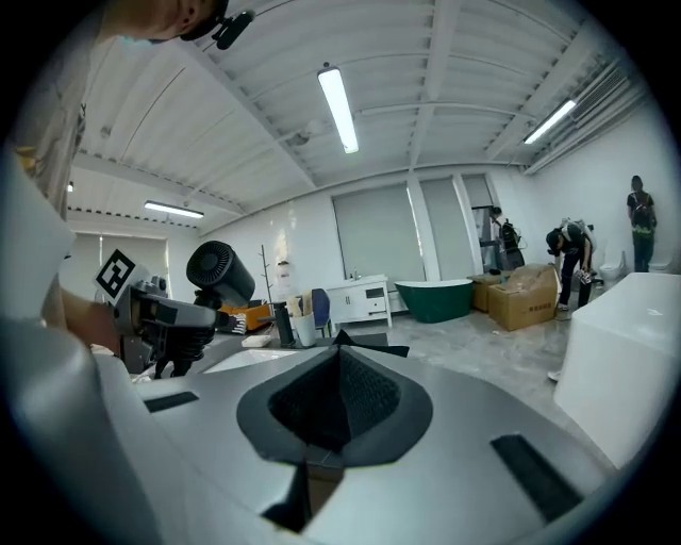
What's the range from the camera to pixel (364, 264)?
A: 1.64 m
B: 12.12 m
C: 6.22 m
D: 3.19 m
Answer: D
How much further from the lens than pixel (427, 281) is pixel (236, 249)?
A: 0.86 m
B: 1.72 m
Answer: A
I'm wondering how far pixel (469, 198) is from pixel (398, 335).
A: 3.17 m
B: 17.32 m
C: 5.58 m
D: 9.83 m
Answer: A
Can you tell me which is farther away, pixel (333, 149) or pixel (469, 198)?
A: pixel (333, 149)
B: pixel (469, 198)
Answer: B
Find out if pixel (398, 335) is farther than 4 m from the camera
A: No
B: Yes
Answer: A
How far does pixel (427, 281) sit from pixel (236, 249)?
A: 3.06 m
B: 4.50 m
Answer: B
